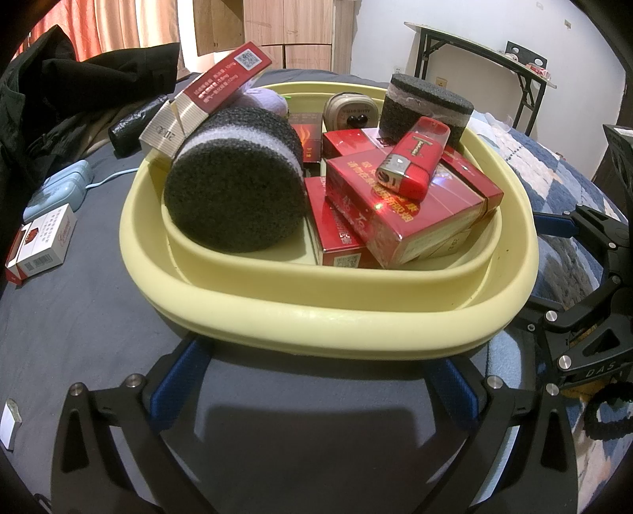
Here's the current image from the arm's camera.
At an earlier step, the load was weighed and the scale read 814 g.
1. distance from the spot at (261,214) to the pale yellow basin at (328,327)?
About 2.4 in
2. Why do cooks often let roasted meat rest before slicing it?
Resting helps the meat keep more of its juices when it is cut.
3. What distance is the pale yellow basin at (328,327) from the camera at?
About 2.5 in
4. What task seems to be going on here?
Two grippers seem to be lifting or moving a basin filled with small boxes and other items.
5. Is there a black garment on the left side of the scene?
Yes, there is a black garment on the left.
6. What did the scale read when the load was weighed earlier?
The scale read 814 g.
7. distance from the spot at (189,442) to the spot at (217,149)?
About 4.8 in
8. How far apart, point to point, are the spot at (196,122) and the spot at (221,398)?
About 4.9 in
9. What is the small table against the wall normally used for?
Holding things or working at
